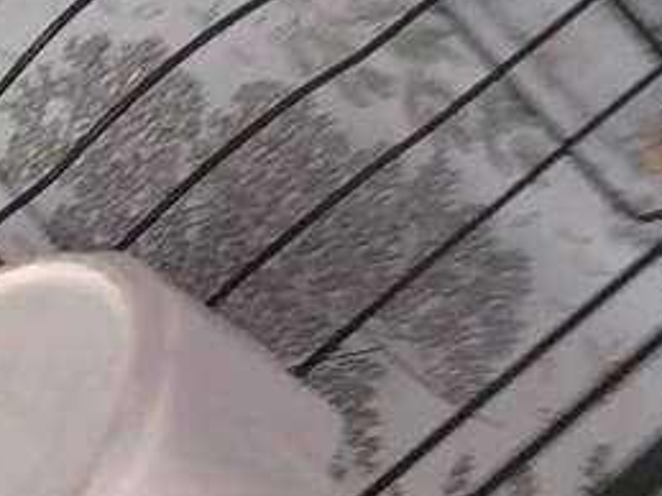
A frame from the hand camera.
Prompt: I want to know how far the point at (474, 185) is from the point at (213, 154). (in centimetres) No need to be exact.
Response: Around 7 cm

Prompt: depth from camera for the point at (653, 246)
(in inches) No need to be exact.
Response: Around 13 in

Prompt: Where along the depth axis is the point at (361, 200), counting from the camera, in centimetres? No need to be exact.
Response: Around 31 cm

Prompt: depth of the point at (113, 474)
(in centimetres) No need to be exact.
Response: Around 16 cm

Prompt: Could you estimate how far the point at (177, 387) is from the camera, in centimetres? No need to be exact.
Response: Around 18 cm

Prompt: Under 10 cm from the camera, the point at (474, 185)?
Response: No

